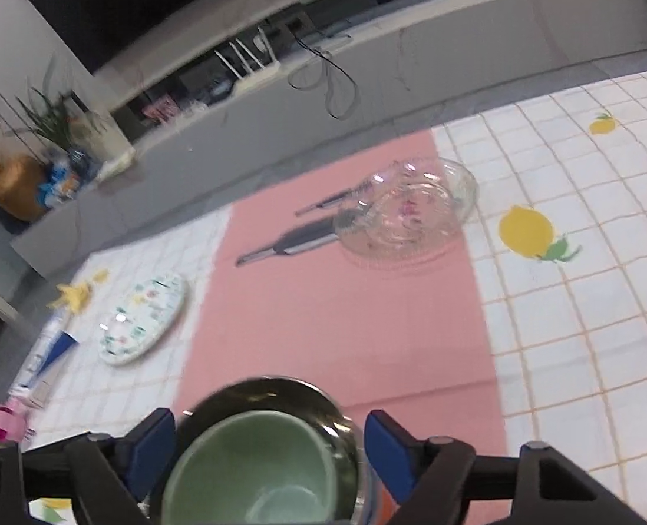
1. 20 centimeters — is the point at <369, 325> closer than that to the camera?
Nope.
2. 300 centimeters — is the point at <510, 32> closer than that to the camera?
Yep.
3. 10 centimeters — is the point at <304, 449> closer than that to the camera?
Nope.
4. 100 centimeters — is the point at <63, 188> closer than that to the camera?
Nope.
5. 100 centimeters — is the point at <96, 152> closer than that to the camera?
Nope.
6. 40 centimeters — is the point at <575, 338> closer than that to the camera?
Yep.
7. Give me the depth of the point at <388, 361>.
32.1 centimeters.
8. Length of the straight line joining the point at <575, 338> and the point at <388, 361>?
14.0 centimeters.
